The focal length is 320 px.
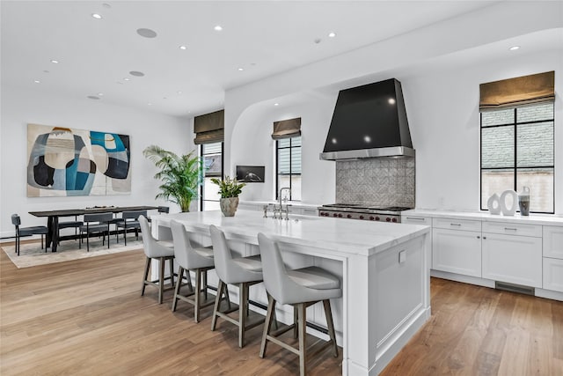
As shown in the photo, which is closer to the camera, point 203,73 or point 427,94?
point 427,94

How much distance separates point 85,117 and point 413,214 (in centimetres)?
772

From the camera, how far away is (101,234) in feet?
23.1

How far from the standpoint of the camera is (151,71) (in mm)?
5902

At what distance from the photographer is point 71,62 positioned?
5445mm

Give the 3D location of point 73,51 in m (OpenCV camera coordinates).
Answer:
(-3.22, -2.11, 4.97)

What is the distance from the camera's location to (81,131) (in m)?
7.75

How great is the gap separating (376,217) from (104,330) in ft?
12.0

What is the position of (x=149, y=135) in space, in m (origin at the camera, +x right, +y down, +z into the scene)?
(-3.73, -1.49, 9.06)

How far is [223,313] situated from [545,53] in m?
4.87

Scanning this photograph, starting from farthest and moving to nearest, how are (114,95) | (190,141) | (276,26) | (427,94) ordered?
1. (190,141)
2. (114,95)
3. (427,94)
4. (276,26)

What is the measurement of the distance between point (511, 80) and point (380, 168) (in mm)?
2129

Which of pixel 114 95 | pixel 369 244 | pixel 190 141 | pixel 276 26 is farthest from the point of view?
pixel 190 141

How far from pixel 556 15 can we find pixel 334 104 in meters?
3.36

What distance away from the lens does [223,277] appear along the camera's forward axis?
2625mm

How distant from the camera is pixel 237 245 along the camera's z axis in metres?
3.28

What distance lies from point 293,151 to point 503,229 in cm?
425

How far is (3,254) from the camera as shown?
577 cm

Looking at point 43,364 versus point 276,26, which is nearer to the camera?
point 43,364

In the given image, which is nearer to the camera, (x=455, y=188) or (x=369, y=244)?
(x=369, y=244)

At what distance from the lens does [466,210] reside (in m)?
4.64

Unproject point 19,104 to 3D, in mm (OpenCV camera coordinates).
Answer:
(-5669, -1810, 6961)

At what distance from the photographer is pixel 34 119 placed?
7148 millimetres
